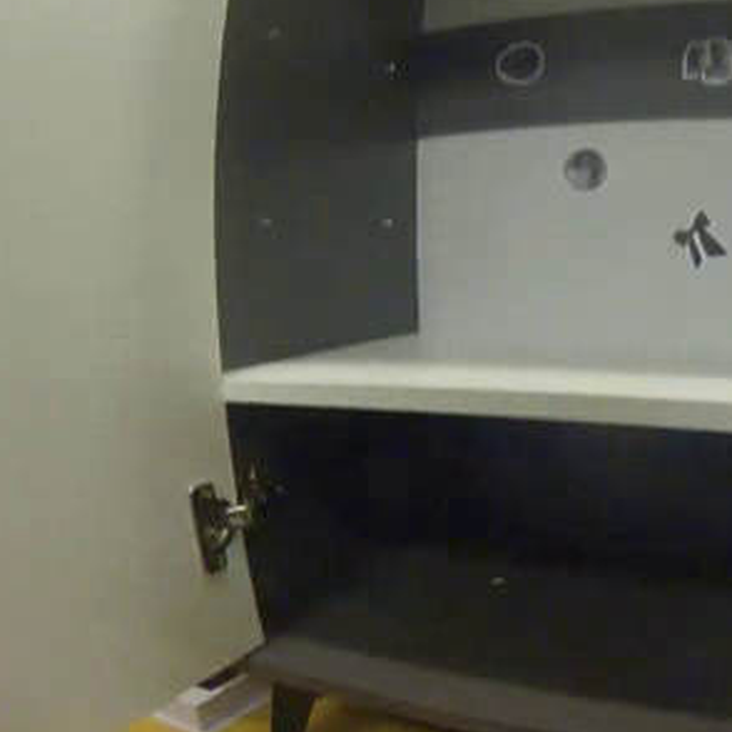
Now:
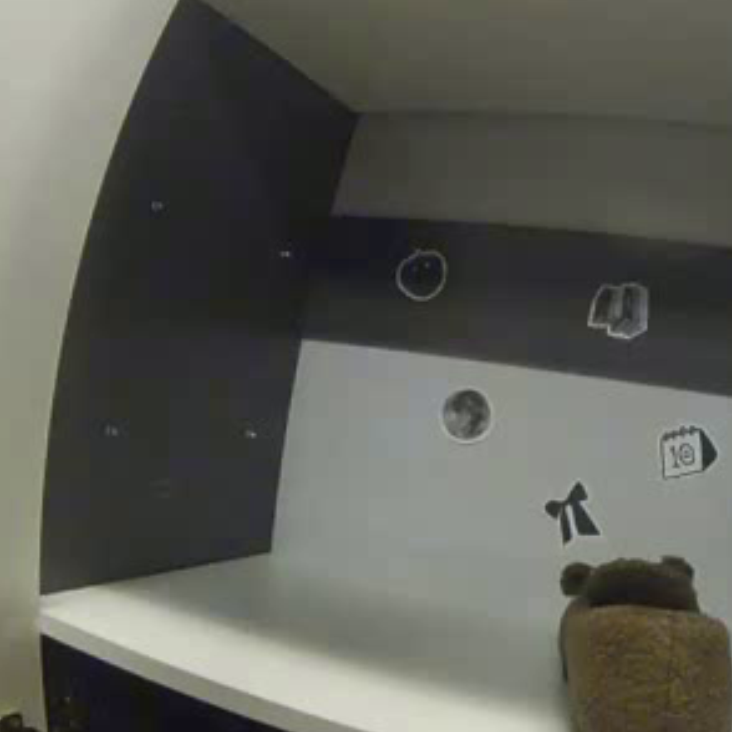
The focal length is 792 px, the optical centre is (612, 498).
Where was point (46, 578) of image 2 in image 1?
[225, 354]
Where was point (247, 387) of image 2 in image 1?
[376, 184]
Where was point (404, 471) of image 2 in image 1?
[535, 228]
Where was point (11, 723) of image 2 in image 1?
[203, 495]
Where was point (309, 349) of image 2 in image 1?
[427, 147]
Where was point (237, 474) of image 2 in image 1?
[379, 259]
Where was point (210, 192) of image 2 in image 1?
[313, 18]
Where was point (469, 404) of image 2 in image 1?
[586, 161]
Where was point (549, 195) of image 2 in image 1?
out of view
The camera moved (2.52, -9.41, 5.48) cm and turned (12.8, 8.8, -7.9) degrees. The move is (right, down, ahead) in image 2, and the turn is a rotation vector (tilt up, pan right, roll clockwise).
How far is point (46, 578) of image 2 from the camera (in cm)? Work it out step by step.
In image 1: (225, 354)
Lens distortion: too large to triangulate
Estimated depth ≈ 37.0 cm
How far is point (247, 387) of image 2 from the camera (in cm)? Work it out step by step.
In image 1: (376, 184)
Lens distortion: too large to triangulate
Estimated depth ≈ 56.0 cm
